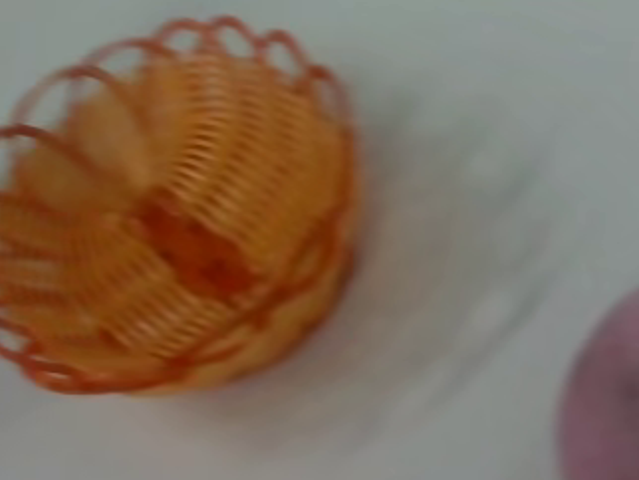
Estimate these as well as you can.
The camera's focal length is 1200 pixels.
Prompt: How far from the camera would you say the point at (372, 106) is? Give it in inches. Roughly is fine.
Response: ~16 in.

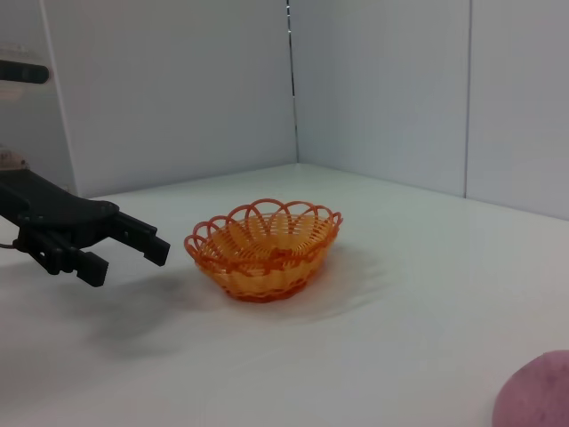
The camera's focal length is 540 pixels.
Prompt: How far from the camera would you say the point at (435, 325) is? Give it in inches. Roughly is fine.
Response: ~15 in.

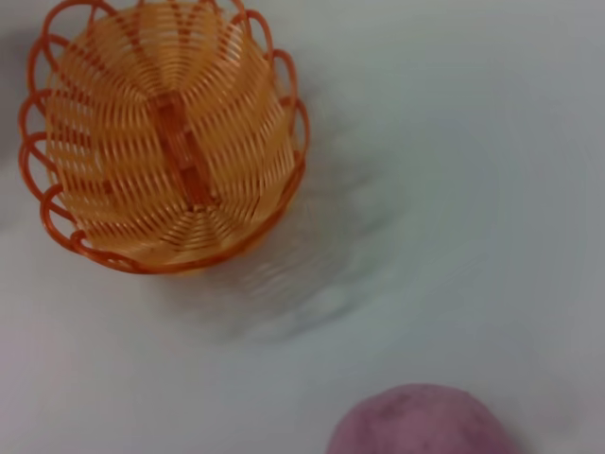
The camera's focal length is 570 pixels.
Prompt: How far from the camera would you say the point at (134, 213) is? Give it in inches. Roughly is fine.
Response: ~11 in.

